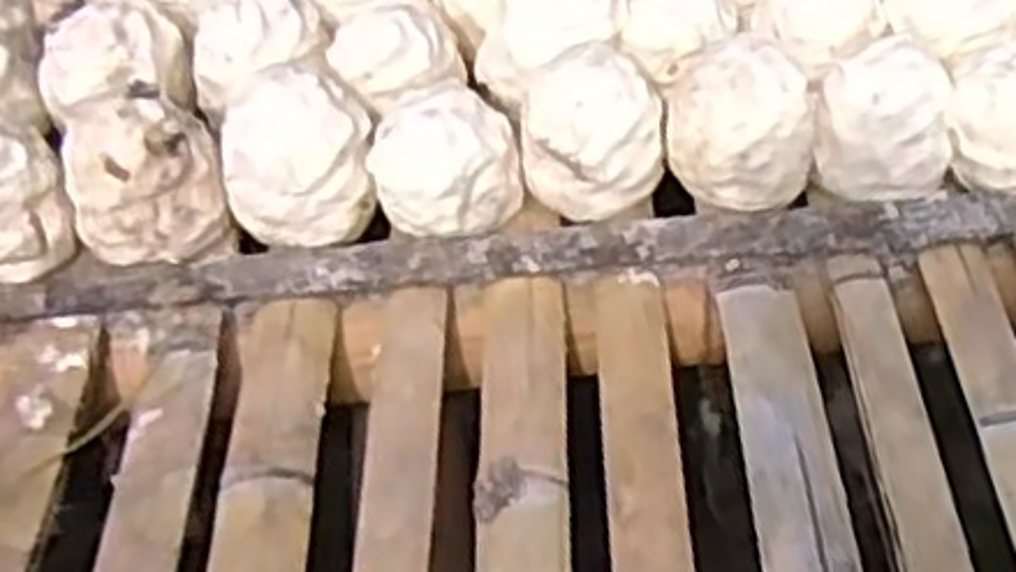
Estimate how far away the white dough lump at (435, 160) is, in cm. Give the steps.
Endpoints: (365, 160), (519, 160)
Physical size ≈ 8.8 cm
Size in pixels = 519 - 365 = 154 px
Focal length ≈ 1410 px
Depth = focal length · physical size / size in pixels = 1410 · 8.8 / 154 = 80.6 cm
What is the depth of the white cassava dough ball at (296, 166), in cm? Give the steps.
Endpoints: (296, 62), (296, 247)
Physical size ≈ 10.6 cm
Size in pixels = 247 - 62 = 185 px
Depth = focal length · physical size / size in pixels = 1410 · 10.6 / 185 = 80.8 cm
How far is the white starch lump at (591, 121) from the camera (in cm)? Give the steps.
Endpoints: (589, 43), (589, 223)
Physical size ≈ 10.5 cm
Size in pixels = 223 - 43 = 180 px
Depth = focal length · physical size / size in pixels = 1410 · 10.5 / 180 = 82.2 cm
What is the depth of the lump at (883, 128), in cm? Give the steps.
Endpoints: (883, 37), (882, 201)
Physical size ≈ 9.6 cm
Size in pixels = √((883 - 882)² + (201 - 37)²) = 164 px
Depth = focal length · physical size / size in pixels = 1410 · 9.6 / 164 = 82.5 cm
